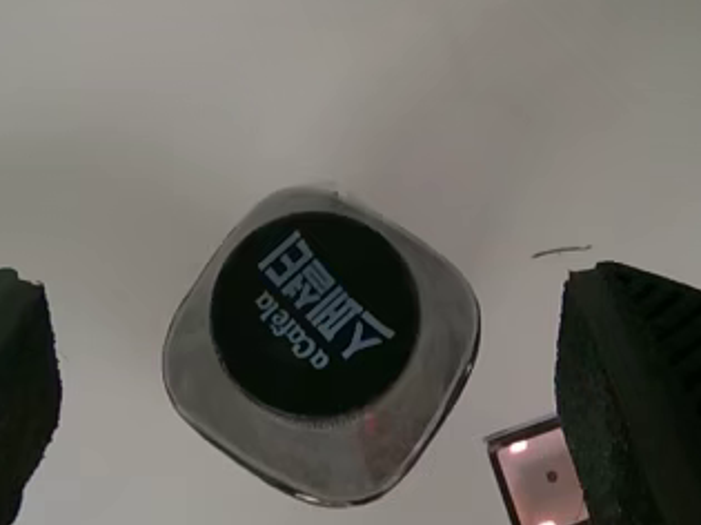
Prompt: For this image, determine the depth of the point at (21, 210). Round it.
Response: 13 in.

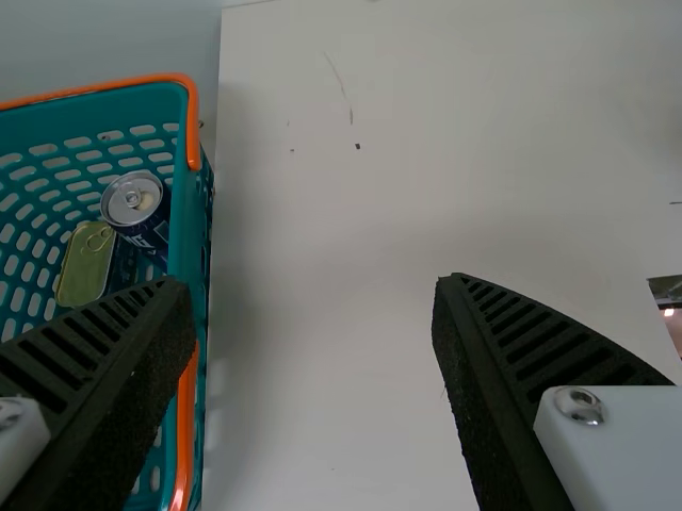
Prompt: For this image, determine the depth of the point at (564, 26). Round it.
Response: 16 in.

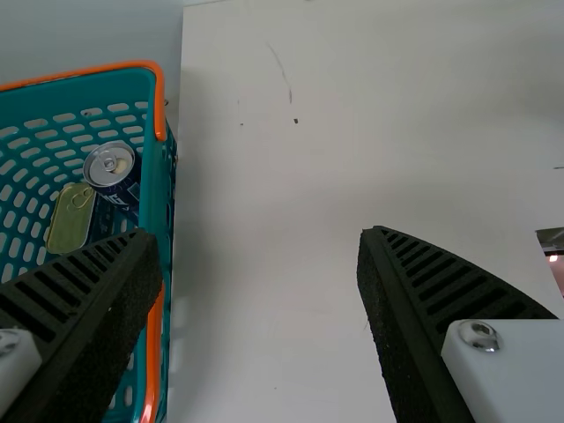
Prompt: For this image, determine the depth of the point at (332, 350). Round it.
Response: 10 in.

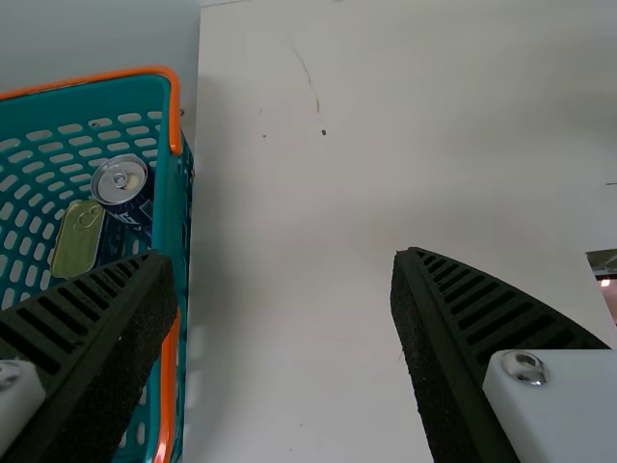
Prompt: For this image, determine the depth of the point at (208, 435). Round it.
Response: 10 in.

